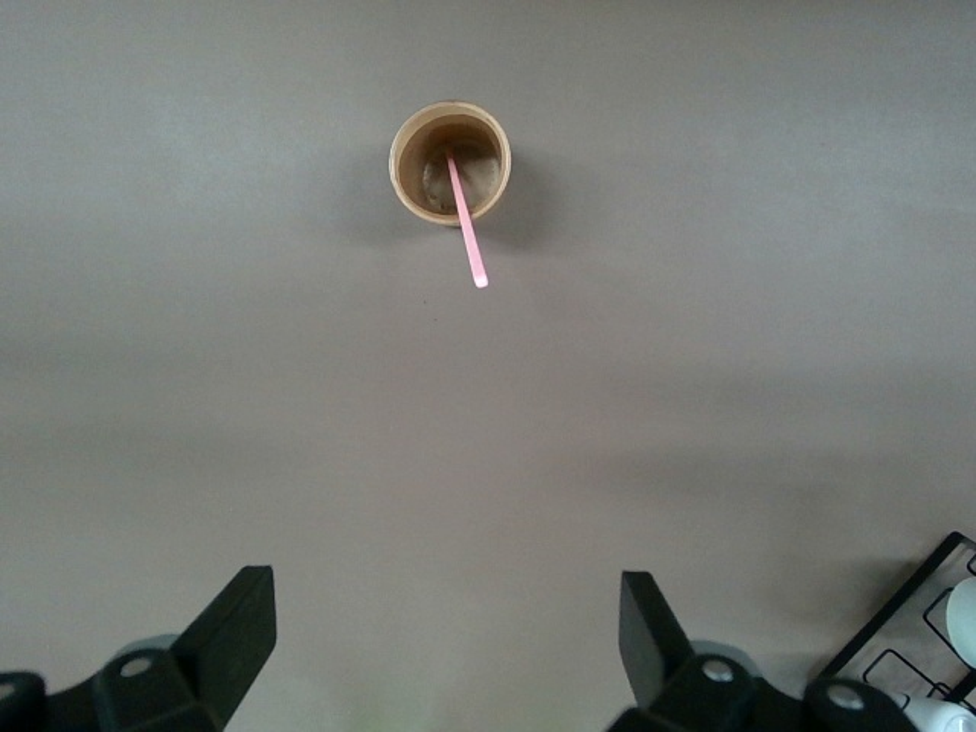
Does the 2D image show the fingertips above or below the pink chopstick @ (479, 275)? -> below
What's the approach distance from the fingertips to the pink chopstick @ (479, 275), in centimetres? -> 18.5
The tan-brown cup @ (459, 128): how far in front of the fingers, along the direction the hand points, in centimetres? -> 30.4
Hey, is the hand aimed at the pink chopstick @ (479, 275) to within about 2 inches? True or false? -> false
